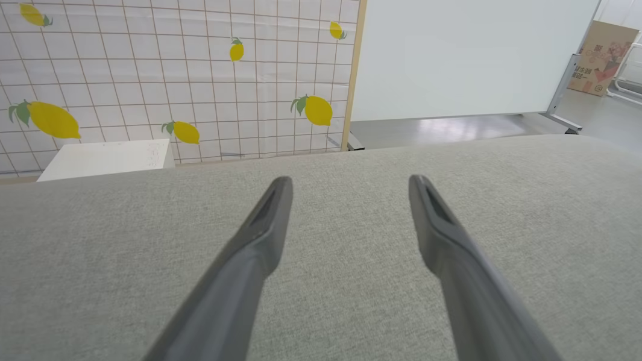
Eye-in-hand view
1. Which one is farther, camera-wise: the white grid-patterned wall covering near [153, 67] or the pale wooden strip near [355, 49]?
Between the white grid-patterned wall covering near [153, 67] and the pale wooden strip near [355, 49], the object deeper in the scene is the pale wooden strip.
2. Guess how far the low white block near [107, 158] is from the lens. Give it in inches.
In camera coordinates, the low white block near [107, 158] has a depth of 24.8 inches.
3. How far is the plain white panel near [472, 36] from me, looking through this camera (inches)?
The range from the camera to the plain white panel near [472, 36] is 38.1 inches.
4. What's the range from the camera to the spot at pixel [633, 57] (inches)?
The depth of the spot at pixel [633, 57] is 85.9 inches.
